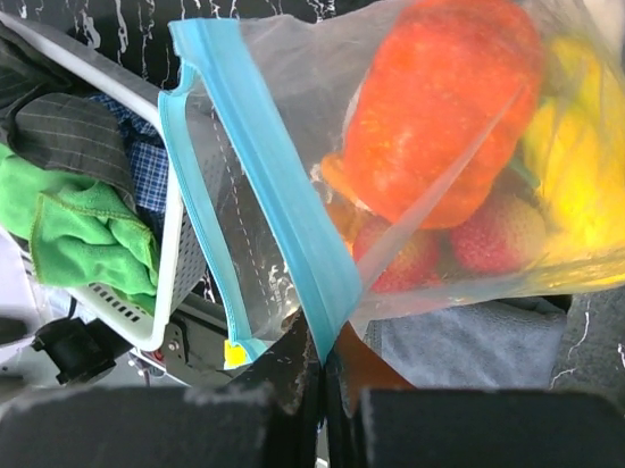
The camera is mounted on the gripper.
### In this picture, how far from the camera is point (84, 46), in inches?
19.1

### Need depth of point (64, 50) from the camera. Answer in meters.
0.365

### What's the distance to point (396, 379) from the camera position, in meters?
0.080

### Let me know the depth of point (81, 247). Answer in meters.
0.411

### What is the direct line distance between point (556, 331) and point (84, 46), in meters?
0.526

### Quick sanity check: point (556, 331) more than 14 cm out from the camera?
Yes.

